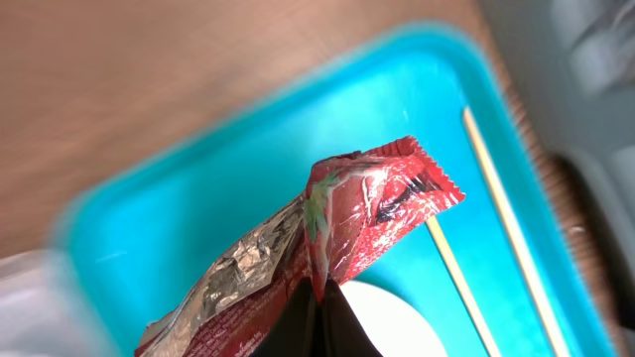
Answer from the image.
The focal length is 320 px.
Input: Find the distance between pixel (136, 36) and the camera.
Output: 19.3 cm
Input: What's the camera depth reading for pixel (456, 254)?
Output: 22.2 cm
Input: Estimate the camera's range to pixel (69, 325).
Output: 19.7 cm
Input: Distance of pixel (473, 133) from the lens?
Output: 21.2 cm
